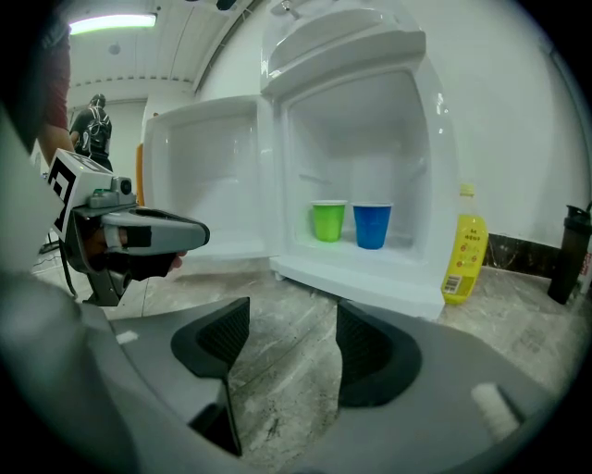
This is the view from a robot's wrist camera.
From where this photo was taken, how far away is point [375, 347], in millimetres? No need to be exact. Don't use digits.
forty-seven millimetres
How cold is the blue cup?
The photo can't show its temperature
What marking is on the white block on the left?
A black-and-white square marker pattern
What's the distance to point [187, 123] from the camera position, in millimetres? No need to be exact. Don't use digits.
two hundred twenty-four millimetres
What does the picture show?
A gripper's black-tipped jaws face an open white mini fridge holding a green cup and a blue cup, with a yellow bottle beside it and another gripper on the left.
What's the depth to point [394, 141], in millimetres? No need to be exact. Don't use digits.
two hundred forty-two millimetres
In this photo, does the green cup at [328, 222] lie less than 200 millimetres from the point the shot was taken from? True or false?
false
